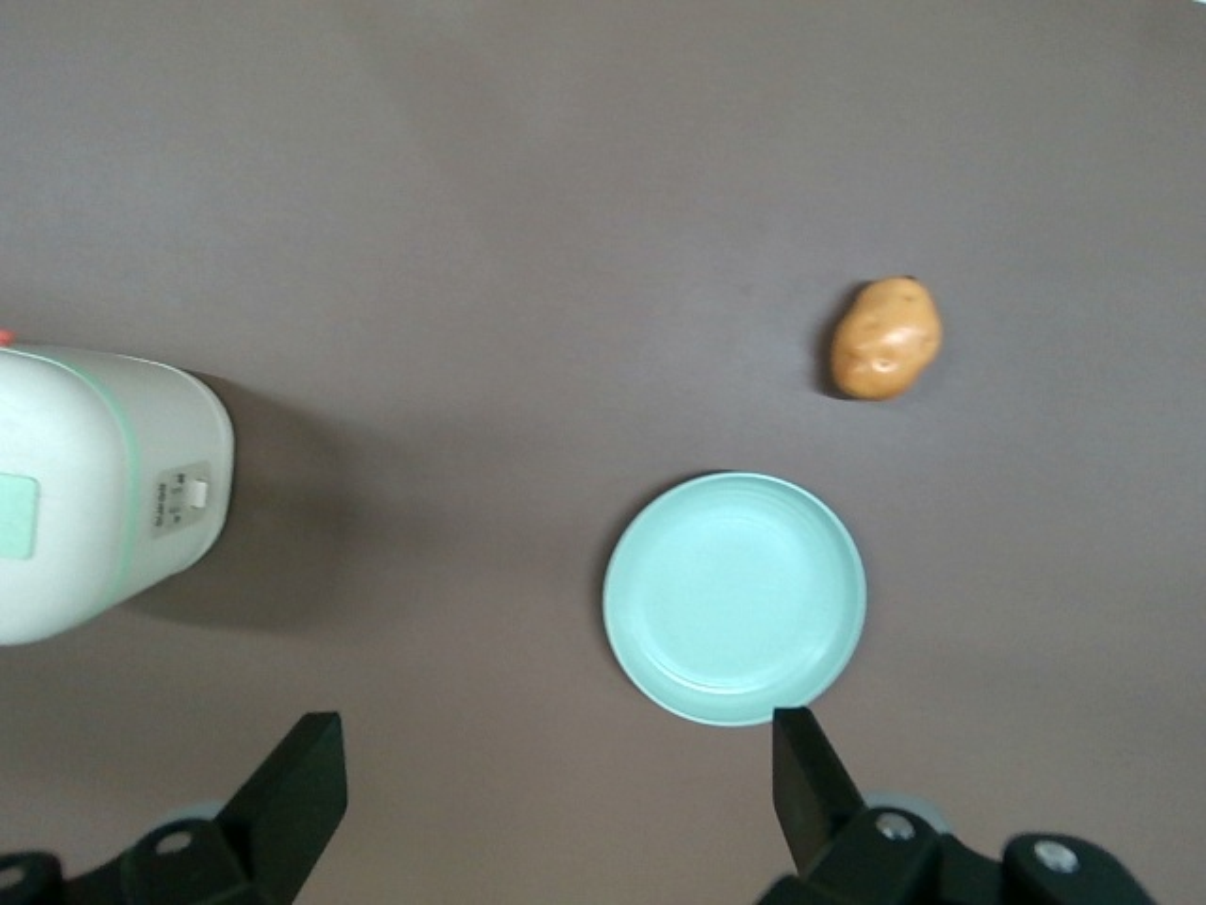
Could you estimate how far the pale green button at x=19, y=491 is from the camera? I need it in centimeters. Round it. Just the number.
37
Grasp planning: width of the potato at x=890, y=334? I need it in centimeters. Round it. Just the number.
7
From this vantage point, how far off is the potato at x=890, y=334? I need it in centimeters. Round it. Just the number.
50
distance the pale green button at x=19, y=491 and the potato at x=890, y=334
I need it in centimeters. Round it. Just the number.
52
